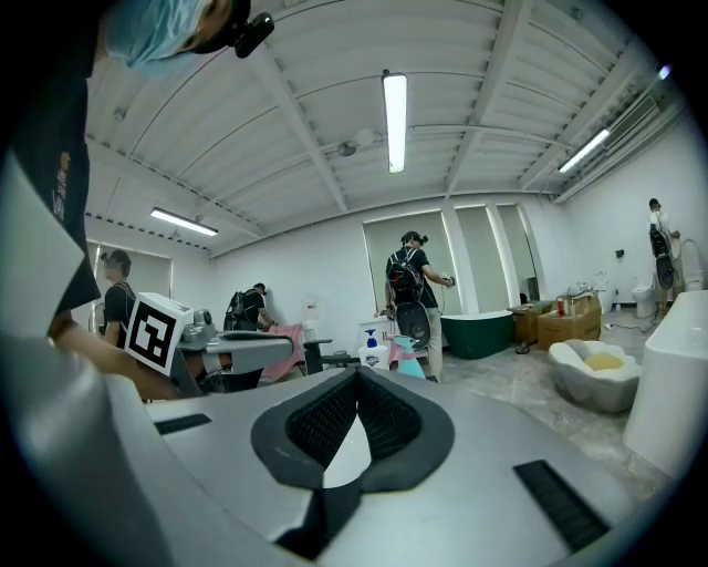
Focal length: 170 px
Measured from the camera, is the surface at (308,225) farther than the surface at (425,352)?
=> yes
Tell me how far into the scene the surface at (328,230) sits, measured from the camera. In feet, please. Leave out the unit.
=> 10.5
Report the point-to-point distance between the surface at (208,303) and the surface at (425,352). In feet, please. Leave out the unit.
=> 16.3
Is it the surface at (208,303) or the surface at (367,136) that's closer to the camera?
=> surface at (367,136)
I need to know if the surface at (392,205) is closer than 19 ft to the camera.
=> yes
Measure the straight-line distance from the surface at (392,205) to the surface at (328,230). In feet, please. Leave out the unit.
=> 4.4
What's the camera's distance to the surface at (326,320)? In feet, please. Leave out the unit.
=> 9.9
